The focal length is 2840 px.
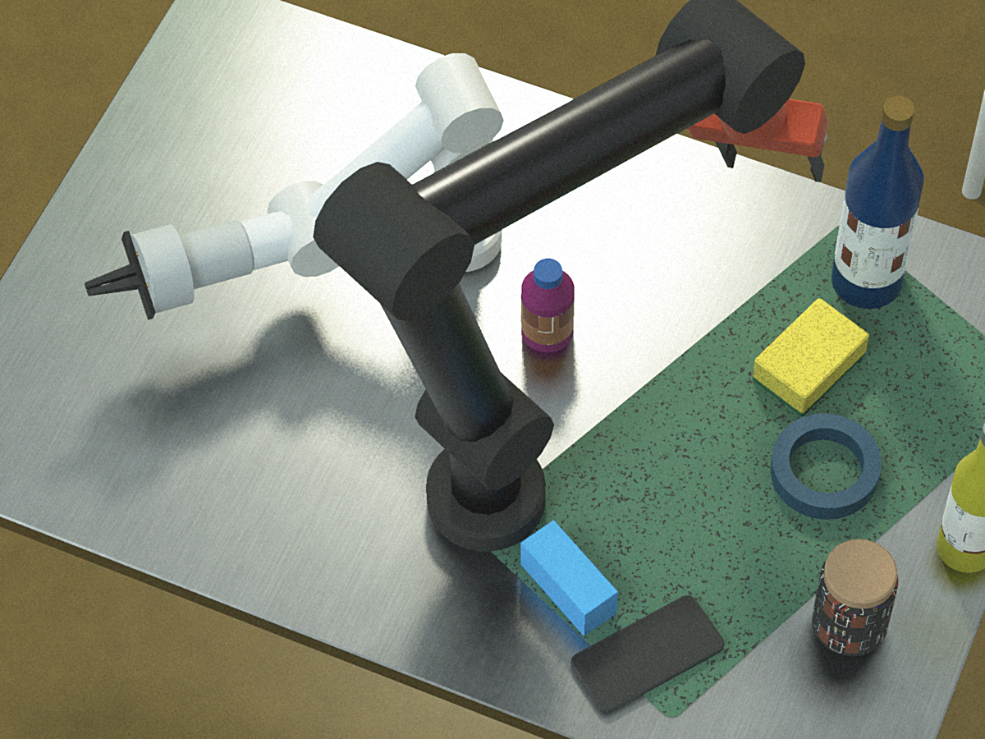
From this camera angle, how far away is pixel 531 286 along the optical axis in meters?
2.911

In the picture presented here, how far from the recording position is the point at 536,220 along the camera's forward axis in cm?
306.8

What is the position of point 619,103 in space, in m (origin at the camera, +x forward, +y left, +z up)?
(2.463, -0.110, 0.230)

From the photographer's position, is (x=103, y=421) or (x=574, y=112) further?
(x=103, y=421)

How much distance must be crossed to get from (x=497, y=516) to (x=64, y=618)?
1159mm

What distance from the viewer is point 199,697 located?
3.758 m

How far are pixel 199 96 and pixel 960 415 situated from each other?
35.89 inches

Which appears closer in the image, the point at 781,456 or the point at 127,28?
the point at 781,456

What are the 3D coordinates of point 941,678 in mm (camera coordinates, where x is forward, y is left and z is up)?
(2778, -439, -302)

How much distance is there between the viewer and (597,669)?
277.6cm

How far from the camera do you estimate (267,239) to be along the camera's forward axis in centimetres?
289.5

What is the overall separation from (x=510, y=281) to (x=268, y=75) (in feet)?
1.267

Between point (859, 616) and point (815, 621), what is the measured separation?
0.264ft

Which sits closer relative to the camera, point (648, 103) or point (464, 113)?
point (648, 103)

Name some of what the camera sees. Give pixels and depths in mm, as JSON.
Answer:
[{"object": "jar", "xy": [854, 598], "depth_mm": 2696}, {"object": "bottle", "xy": [879, 213], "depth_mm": 2855}]

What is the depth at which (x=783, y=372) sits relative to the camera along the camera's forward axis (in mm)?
2916

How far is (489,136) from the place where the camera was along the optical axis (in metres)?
2.853

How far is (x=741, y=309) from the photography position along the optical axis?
300.4 centimetres
